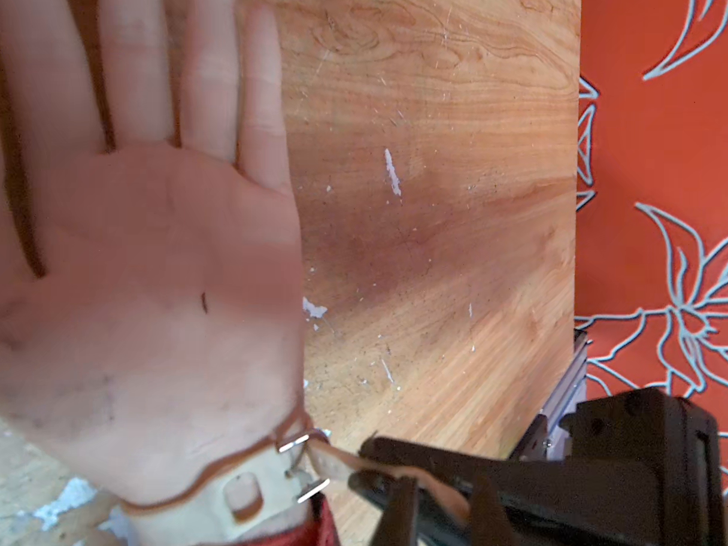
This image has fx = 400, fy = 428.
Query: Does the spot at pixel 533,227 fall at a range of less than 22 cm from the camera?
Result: no
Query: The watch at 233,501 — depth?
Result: 15.0 cm
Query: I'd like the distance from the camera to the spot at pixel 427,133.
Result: 26.3 cm
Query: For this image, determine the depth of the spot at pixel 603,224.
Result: 56.0 cm
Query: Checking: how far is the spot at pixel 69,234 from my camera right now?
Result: 12.4 cm
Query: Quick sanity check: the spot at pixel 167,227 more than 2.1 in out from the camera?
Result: yes
